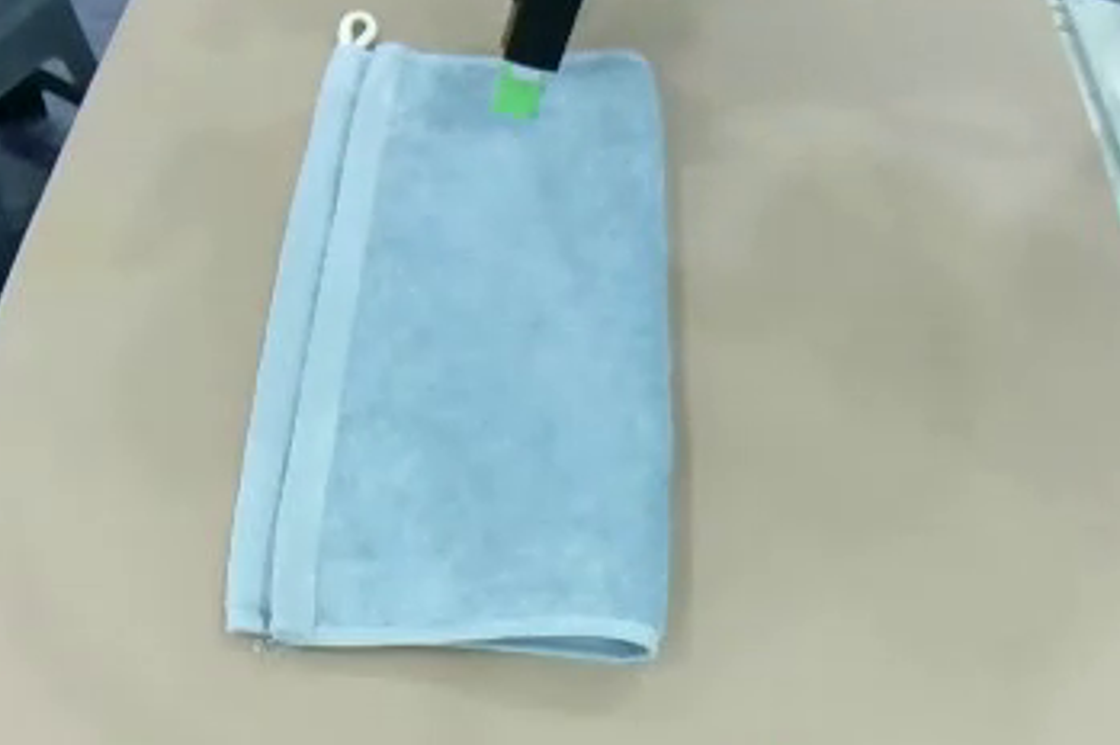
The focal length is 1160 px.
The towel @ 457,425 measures 18.1 centimetres across.
